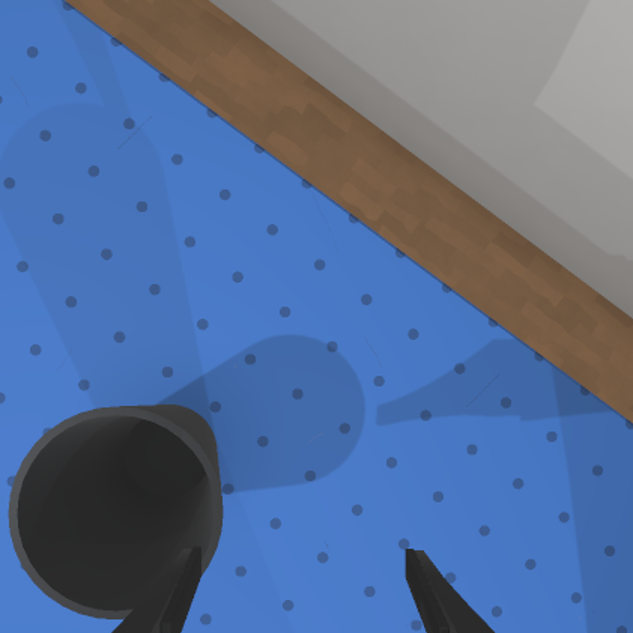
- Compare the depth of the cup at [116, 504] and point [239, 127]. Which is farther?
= point [239, 127]
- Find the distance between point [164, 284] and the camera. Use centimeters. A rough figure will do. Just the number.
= 26
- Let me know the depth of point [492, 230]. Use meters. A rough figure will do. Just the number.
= 0.93
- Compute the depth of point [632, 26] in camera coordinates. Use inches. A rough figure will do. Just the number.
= 19
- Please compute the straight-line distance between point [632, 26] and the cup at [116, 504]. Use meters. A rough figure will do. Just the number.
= 0.58
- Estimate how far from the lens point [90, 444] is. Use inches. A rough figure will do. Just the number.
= 8
